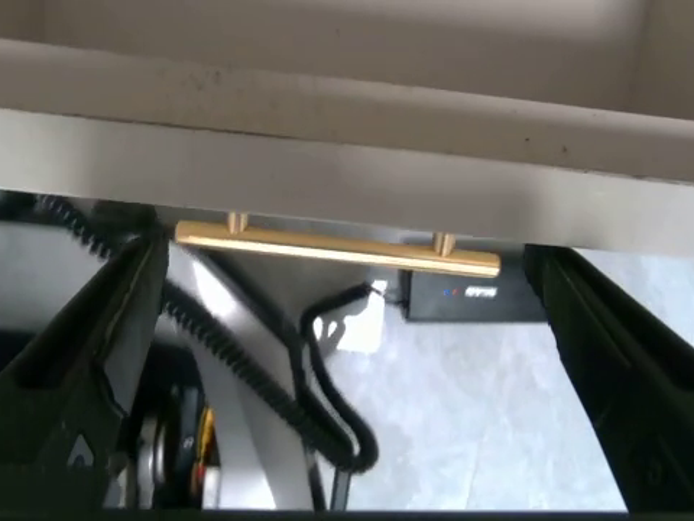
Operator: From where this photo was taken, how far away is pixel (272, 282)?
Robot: approx. 71.0 cm
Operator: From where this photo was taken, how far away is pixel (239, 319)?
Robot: approx. 44.3 cm
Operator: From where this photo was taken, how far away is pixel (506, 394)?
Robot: approx. 79.2 cm
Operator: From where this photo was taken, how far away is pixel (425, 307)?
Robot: approx. 70.5 cm
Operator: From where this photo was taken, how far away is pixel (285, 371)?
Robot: approx. 46.8 cm
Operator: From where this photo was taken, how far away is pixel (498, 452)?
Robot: approx. 82.8 cm
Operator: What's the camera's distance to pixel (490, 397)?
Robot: approx. 79.2 cm
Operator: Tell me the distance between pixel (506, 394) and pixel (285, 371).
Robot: approx. 47.1 cm
